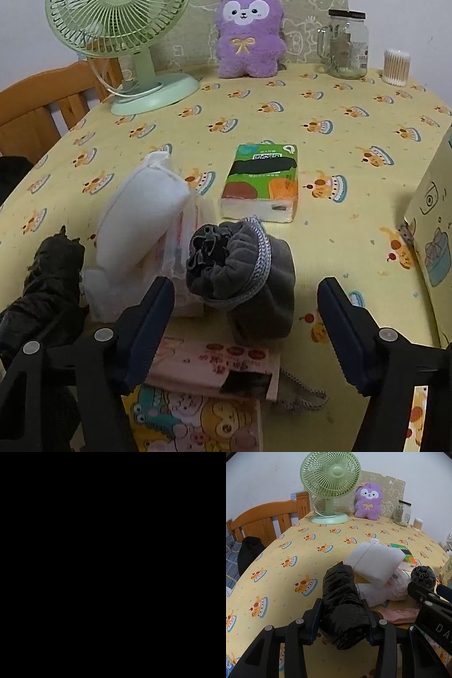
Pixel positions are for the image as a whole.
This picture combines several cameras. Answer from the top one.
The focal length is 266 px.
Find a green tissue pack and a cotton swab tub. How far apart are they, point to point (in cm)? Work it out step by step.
Green tissue pack: pixel (262, 182), depth ≈ 19.1 cm
Cotton swab tub: pixel (396, 66), depth ≈ 39.7 cm
Difference in the image plane ≈ 38.7 cm
Depth difference = 39.7 - 19.1 = 20.6 cm
Total distance = √(difference in the image plane² + depth difference²) = √(38.7² + 20.6²) = 43.8 cm
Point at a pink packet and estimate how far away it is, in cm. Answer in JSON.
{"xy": [213, 361], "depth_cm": 10.4}
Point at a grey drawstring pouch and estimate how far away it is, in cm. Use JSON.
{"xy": [243, 266], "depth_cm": 10.5}
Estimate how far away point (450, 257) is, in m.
0.106
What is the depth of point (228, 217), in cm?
19.8
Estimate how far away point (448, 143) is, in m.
0.109
